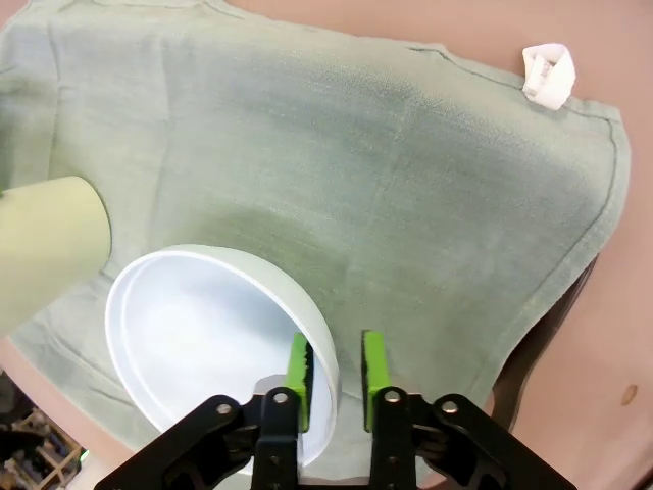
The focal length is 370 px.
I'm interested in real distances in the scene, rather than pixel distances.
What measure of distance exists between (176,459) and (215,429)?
0.048 feet

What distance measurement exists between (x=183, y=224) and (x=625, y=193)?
0.210 m

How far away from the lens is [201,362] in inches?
7.17

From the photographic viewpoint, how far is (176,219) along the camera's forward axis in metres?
0.192

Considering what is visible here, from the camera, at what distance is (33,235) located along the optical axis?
157mm

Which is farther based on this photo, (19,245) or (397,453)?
(19,245)

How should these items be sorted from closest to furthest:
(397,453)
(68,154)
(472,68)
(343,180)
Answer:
(397,453)
(472,68)
(343,180)
(68,154)

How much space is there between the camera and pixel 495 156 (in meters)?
0.123

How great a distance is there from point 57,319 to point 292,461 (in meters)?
0.297

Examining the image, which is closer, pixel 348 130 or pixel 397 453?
pixel 397 453

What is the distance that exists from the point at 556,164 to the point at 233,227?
0.482 feet

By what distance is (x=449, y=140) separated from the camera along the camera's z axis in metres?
0.126

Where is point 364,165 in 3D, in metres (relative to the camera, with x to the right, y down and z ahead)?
(0.019, -0.036, 0.145)

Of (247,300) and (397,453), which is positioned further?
(247,300)

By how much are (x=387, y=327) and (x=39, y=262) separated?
0.185m

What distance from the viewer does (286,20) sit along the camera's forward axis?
13.8 cm

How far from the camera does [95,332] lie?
25.6 centimetres

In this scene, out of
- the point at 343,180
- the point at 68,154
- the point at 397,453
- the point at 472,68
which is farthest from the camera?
the point at 68,154

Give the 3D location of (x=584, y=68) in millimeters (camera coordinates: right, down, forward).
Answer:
(101, -71, 102)

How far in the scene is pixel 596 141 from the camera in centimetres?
10.8

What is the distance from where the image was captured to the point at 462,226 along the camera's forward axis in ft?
0.459

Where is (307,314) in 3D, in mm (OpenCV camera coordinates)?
(-4, 21, 135)

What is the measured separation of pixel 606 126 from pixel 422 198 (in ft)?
0.273
